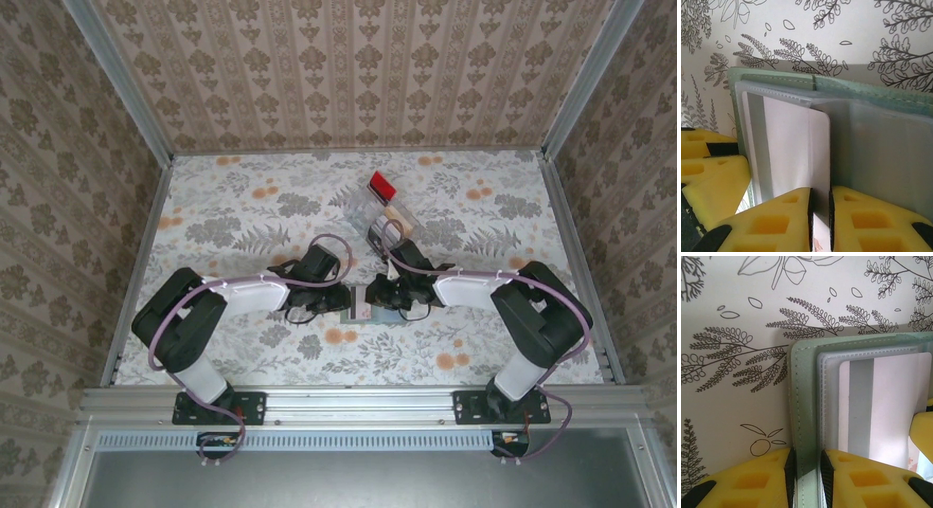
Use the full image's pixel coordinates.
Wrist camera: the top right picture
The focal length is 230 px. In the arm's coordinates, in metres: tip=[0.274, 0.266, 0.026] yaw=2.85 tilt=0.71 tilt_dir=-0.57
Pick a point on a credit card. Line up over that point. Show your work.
Credit card: pixel (792, 145)
Where the gripper would land: (820, 197)
Gap right in the picture ≈ -0.015 m
Gap up in the picture ≈ 0.018 m
Picture right, in the arm's axes = (cos(yaw), sin(yaw)) = (cos(2.85), sin(2.85)) = (-0.958, 0.287)
Picture up, in the arm's axes = (-sin(yaw), cos(yaw)) = (-0.287, -0.958)
Move = gap right × picture right + gap up × picture up = -0.015 × (-0.958, 0.287) + 0.018 × (-0.287, -0.958) = (0.009, -0.022) m
Target = tip + move = (0.274, 0.266) + (0.009, -0.022) = (0.283, 0.244) m
Distance to move = √(0.009² + (-0.022)²) = 0.024 m
Lined up already (within 0.02 m)? 0.024 ≥ 0.02, so no
